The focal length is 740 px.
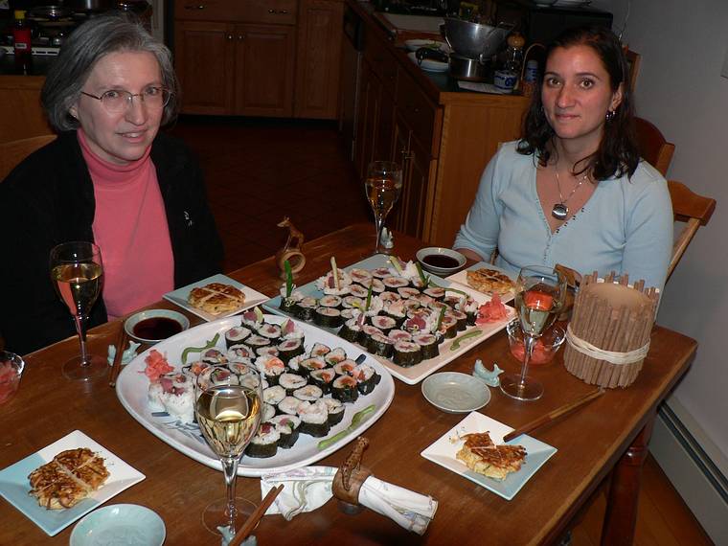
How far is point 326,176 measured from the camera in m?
5.29

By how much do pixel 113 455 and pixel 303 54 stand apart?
516 centimetres

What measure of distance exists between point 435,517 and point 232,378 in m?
0.38

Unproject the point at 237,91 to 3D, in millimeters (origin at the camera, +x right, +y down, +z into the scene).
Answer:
(-1034, -1478, 6004)

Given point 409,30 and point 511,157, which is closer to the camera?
point 511,157

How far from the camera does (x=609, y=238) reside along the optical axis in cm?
211

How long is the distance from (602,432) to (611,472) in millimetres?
653

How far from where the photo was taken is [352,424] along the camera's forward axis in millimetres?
1276

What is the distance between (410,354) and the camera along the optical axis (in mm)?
1473

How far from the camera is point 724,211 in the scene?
2.40m

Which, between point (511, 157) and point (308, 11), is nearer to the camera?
point (511, 157)

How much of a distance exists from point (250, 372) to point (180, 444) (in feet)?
0.58

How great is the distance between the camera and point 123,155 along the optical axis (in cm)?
183

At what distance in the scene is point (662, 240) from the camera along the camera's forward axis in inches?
80.3

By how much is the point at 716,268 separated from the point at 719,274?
0.02 m

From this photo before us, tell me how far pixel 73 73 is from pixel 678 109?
6.89 ft

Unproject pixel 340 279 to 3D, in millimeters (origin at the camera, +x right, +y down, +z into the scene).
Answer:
(-56, 15, 1744)

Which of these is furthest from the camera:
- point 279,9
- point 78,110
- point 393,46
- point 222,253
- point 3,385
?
point 279,9

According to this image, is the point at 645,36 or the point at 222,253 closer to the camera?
the point at 222,253

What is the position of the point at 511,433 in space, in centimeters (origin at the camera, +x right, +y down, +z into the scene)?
(26, 28, 130)

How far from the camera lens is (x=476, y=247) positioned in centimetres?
239

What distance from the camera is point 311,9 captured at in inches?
225

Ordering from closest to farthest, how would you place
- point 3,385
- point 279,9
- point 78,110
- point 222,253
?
point 3,385 → point 78,110 → point 222,253 → point 279,9
